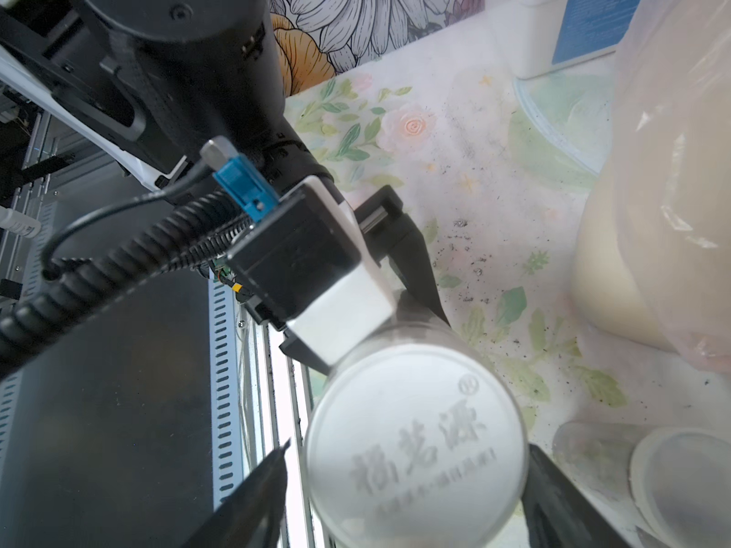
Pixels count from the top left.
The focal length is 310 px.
Q: To push the round translucent-white lid at column 414, row 440 toward the white lid at column 701, row 479, which side of the round translucent-white lid at column 414, row 440 does my hand go on, right or left, from the camera's view?
A: left
Q: One person says the round translucent-white lid at column 414, row 440 is left of the white lid at column 701, row 479 in the camera view; another says right. Which word did the correct person use: left or right?
A: left
Q: If the white lid at column 701, row 479 were perfectly sharp in this shot, would any blur on the round translucent-white lid at column 414, row 440 come from it being behind the focus or in front of the focus?
A: in front of the focus
